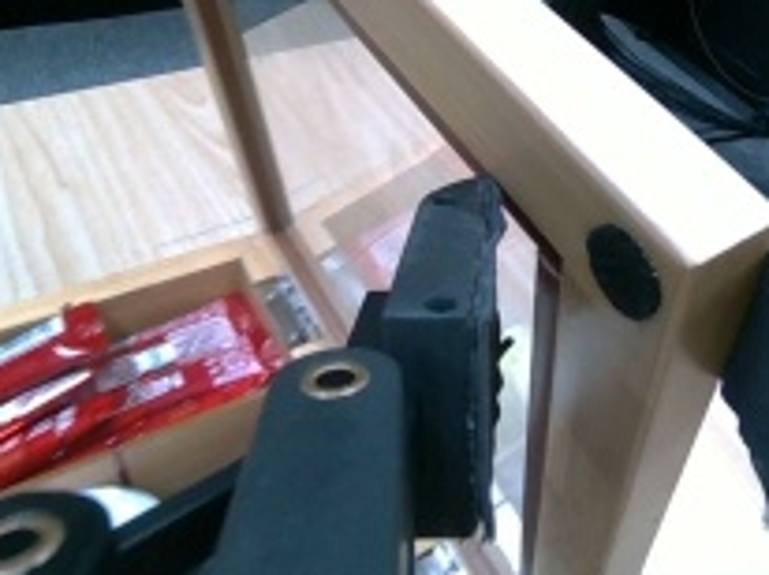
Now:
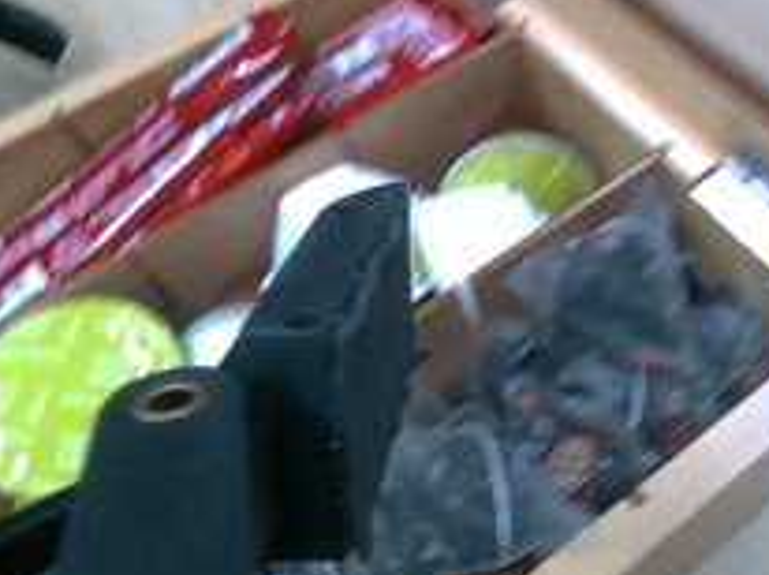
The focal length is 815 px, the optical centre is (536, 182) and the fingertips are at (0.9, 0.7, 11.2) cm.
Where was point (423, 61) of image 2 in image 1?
[220, 377]
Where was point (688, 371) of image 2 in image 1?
out of view
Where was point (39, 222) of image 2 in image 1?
out of view
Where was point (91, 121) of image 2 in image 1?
out of view
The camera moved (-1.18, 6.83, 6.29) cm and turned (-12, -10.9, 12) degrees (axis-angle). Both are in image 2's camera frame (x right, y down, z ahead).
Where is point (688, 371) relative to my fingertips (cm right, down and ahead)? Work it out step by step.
Match in image 1: out of view, so can't triangulate
Depth by eye ≈ 20.8 cm
Right of the camera = (x - centre x) * depth / focal length = (688 - 536) * 20.8 / 815 = 3.9 cm
Down from the camera = (y - centre y) * depth / focal length = (371 - 182) * 20.8 / 815 = 4.8 cm
Offset = (right, down, depth) - fingertips = (3.9, 4.8, 20.8) - (0.9, 0.7, 11.2) = (3.0, 4.1, 9.6) cm
Would the fingertips close on that exact spot? no
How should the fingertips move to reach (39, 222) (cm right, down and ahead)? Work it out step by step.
Match in image 1: out of view, so can't triangulate
Depth by eye ≈ 26.3 cm
Right of the camera ≈ -16.2 cm
Down from the camera ≈ 1.3 cm
Offset = (right, down, depth) - fingertips = (-16.2, 1.3, 26.3) - (0.9, 0.7, 11.2) = (-17.1, 0.6, 15.1) cm
Would the fingertips close on that exact spot? no
